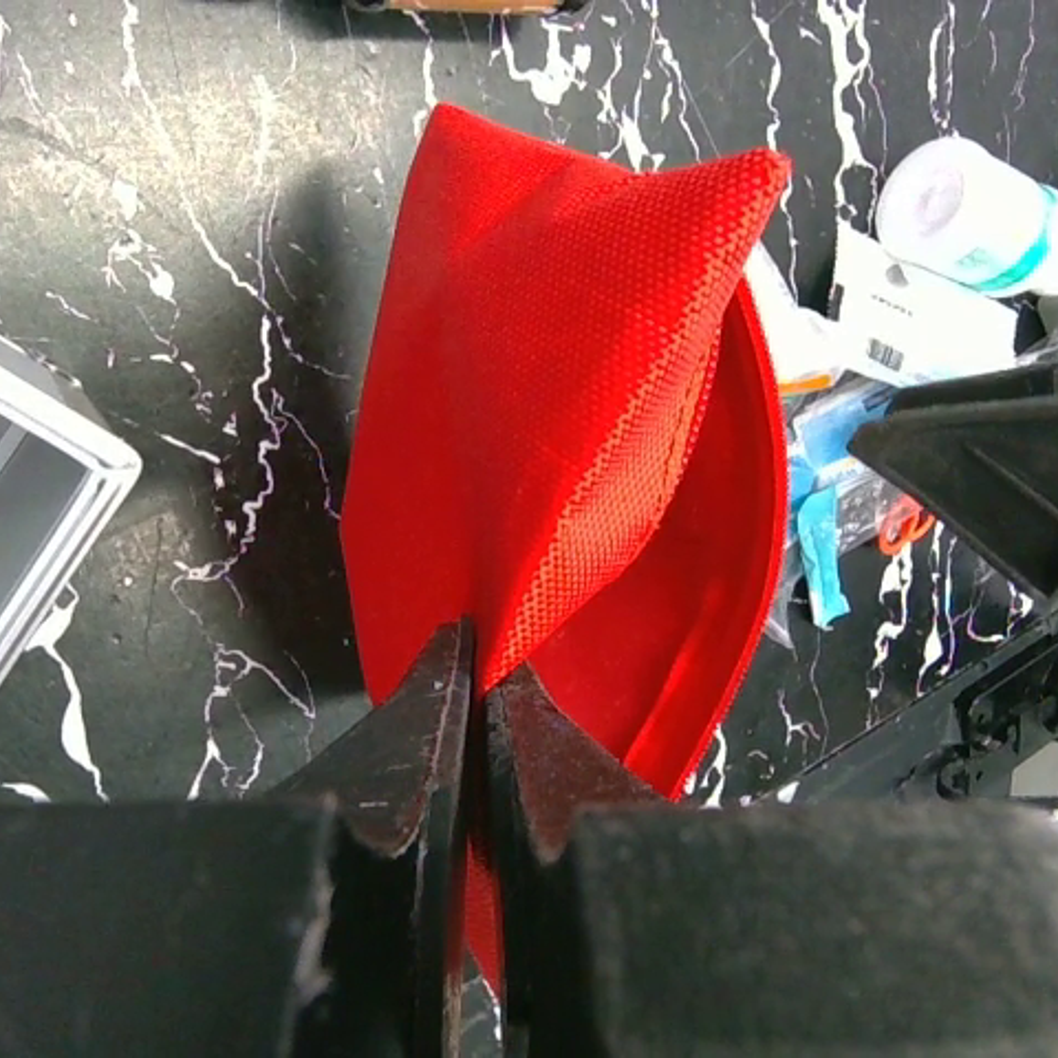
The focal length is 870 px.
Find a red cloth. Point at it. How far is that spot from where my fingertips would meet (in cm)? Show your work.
Where the fingertips would meet: at (478, 645), depth ≈ 14.9 cm
Red cloth: at (565, 474), depth ≈ 10.8 cm
Forward = object depth - fingertip depth = 10.8 - 14.9 = -4.1 cm
Right of the fingertips ≈ 1.1 cm
Down from the fingertips ≈ -2.6 cm
Distance = √(forward² + right² + down²) = √((-4.1)² + 1.1² + (-2.6)²) = 5.0 cm
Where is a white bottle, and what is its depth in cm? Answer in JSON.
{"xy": [962, 214], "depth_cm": 31.5}
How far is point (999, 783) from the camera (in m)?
0.50
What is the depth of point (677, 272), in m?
0.10
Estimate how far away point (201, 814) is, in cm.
3.3
